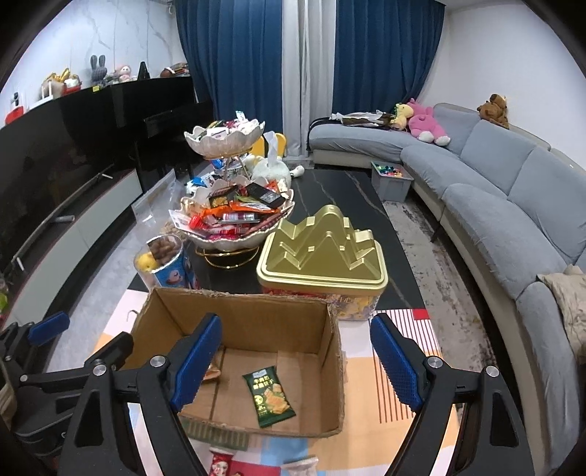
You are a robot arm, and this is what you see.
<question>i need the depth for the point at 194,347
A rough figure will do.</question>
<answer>Approx. 8 cm</answer>
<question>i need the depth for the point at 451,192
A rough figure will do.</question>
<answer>Approx. 92 cm</answer>
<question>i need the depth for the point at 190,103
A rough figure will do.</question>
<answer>Approx. 200 cm</answer>
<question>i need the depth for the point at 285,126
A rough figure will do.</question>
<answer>Approx. 217 cm</answer>
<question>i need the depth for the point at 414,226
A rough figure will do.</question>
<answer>Approx. 132 cm</answer>
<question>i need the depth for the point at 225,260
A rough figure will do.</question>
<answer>Approx. 51 cm</answer>
